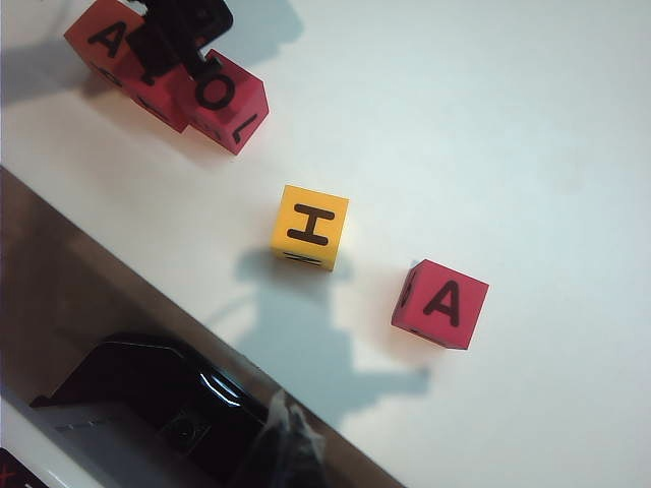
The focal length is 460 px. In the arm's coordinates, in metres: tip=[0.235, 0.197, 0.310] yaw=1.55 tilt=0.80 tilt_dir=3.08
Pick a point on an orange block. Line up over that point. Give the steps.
Orange block: at (98, 36)
Where the gripper would land: (308, 376)
Offset right in the picture ≈ -0.179 m
Offset up in the picture ≈ 0.264 m
Picture right, in the arm's axes = (cos(yaw), sin(yaw)) = (cos(1.55), sin(1.55)) = (0.021, 1.000)
Picture up, in the arm's axes = (-sin(yaw), cos(yaw)) = (-1.000, 0.021)
Move = offset right · picture right + offset up · picture up = -0.179 · (0.021, 1.000) + 0.264 · (-1.000, 0.021) = (-0.268, -0.173) m
Target = tip + move = (0.235, 0.197) + (-0.268, -0.173) = (-0.033, 0.024) m
Length of the move = √((-0.268)² + (-0.173)²) = 0.319 m
Already lined up (within 0.02 m)? 0.319 ≥ 0.02, so no
